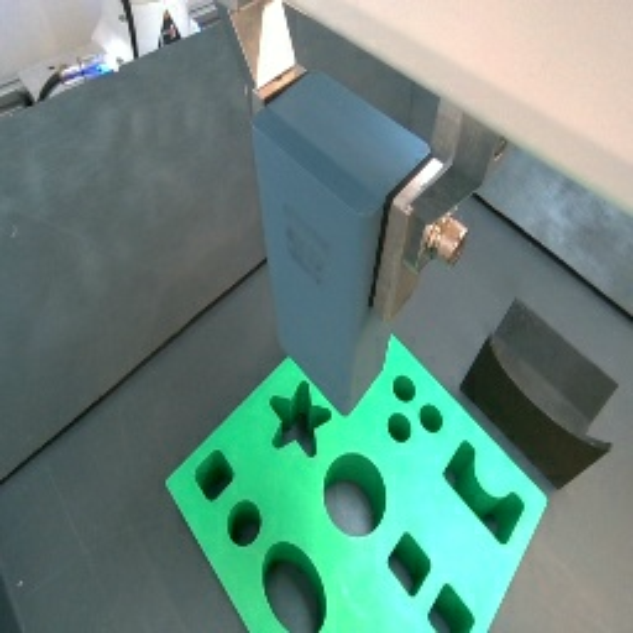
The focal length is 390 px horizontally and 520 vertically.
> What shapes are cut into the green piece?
It has a star, round holes of different sizes, rounded squares and a notched shape cut into it.
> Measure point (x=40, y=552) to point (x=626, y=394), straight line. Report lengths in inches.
Just about 24.2 inches.
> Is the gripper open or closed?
Closed around a block
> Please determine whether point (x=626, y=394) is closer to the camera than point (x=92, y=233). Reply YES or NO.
NO
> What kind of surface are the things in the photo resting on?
They are on a flat, dark grey surface with raised grey walls around it.
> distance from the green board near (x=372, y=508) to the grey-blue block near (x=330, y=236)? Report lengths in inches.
Best guess: 11.3 inches.
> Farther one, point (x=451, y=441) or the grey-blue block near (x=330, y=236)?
Point (x=451, y=441).
